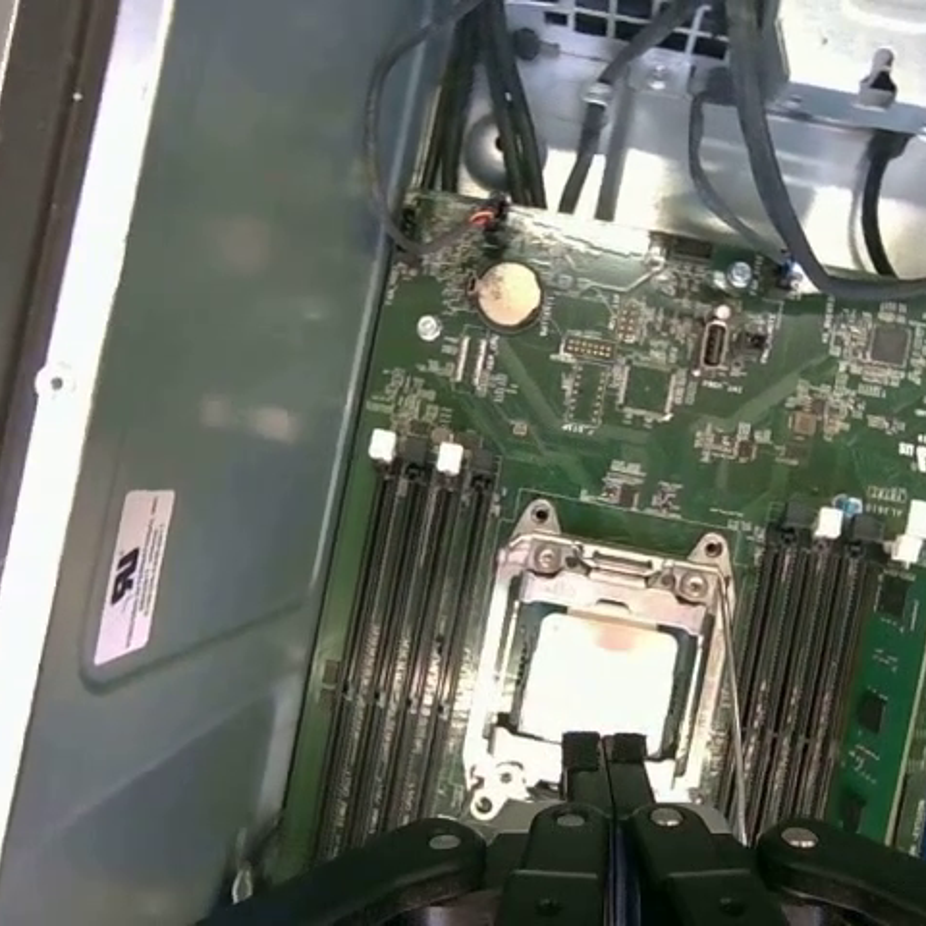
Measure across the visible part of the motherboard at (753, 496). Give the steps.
Physical size ≈ 17.8 cm
Edges: (733, 819), (768, 259)
Size in the image = √((768 − 733)² + (819 − 259)²) = 561 px
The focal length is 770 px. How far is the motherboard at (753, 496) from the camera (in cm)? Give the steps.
Depth = focal length × physical size ÷ size in the image = 770 × 17.8 ÷ 561 = 24.4 cm
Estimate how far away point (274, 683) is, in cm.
22.3
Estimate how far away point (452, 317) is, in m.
0.245
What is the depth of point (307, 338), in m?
0.195
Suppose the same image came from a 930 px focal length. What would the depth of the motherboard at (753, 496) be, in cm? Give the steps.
Depth = focal length × physical size ÷ size in the image = 930 × 17.8 ÷ 561 = 29.5 cm
